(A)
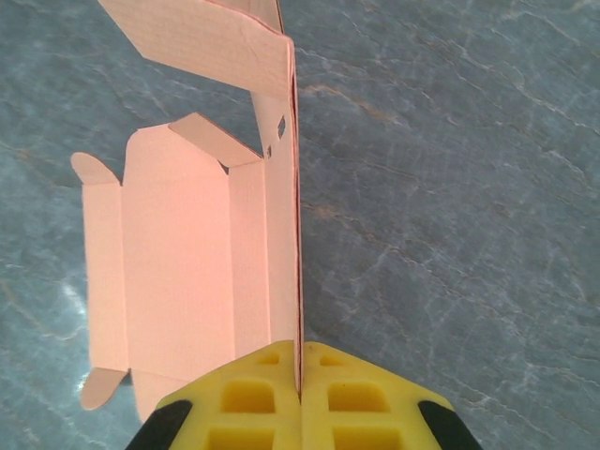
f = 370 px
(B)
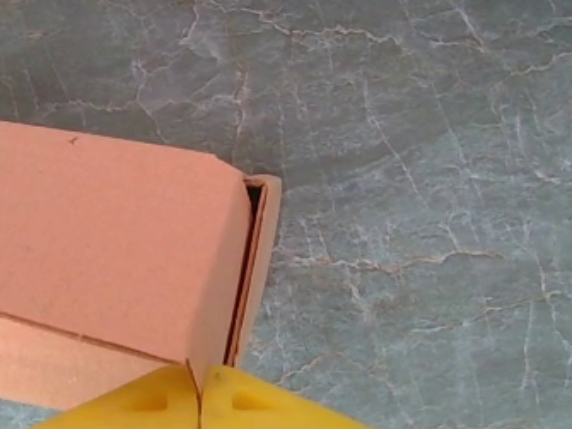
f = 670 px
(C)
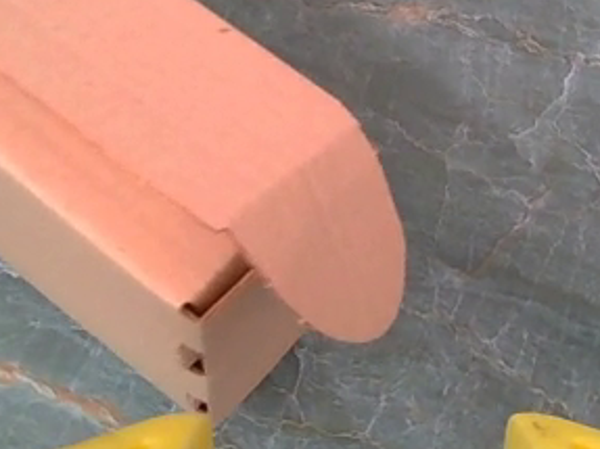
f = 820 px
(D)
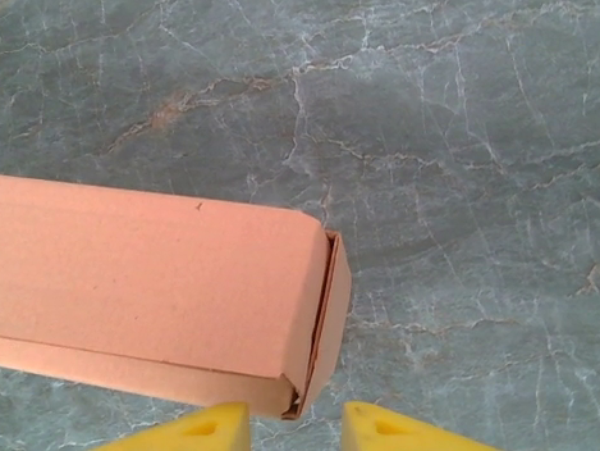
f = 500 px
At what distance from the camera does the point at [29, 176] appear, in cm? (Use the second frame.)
~10.3 centimeters.
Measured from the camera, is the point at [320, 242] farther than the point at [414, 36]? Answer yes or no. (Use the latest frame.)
No.
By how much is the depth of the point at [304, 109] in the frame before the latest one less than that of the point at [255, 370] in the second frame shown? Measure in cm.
8.3 centimeters.
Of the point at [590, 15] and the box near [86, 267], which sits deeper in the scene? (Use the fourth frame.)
The point at [590, 15].
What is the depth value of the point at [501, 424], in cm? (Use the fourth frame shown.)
~19.1 centimeters.
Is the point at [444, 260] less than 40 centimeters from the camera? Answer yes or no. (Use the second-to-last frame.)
Yes.
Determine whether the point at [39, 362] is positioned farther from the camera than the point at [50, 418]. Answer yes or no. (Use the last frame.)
No.
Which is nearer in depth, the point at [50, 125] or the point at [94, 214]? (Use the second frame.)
The point at [94, 214].
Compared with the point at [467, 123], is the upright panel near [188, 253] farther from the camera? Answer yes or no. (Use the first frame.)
No.
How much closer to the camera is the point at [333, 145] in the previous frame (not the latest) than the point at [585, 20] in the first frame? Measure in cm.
21.5 centimeters.
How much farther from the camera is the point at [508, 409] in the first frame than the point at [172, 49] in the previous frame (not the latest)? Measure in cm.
15.7 centimeters.
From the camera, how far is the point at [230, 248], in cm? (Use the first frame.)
~24.8 centimeters.
